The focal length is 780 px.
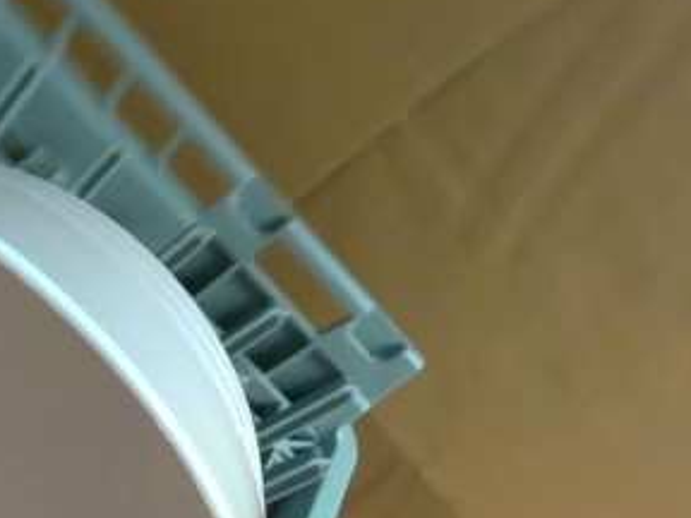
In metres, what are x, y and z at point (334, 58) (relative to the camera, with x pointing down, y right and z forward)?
(-0.114, -0.008, 0.459)

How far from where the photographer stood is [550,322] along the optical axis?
0.489 m

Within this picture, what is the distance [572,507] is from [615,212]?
216 millimetres

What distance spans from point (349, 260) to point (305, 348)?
8.8 cm

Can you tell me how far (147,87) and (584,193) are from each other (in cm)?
24.4

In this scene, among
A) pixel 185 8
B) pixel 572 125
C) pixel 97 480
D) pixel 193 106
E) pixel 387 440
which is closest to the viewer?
pixel 97 480

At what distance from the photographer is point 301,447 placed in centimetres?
44.6

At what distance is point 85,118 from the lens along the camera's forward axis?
41.2 cm

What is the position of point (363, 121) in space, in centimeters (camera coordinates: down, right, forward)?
(-8.0, 0.9, 47.1)

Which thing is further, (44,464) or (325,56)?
(325,56)

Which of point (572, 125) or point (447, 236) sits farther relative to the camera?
point (447, 236)

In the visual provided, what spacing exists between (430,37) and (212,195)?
0.478ft

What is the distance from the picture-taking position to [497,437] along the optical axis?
538mm

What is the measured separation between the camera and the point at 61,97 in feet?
1.337

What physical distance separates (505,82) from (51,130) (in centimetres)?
24.6

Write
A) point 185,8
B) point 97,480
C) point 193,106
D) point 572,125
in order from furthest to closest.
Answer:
point 185,8
point 572,125
point 193,106
point 97,480

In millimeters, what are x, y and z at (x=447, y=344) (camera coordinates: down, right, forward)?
(56, 65, 518)

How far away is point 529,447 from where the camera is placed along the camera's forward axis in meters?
0.532

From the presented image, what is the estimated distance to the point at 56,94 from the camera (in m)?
0.407

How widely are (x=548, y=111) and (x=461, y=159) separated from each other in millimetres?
53

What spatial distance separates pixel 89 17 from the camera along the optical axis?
39.1 cm

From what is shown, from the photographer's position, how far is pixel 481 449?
0.545m

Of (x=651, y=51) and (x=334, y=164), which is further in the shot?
(x=334, y=164)
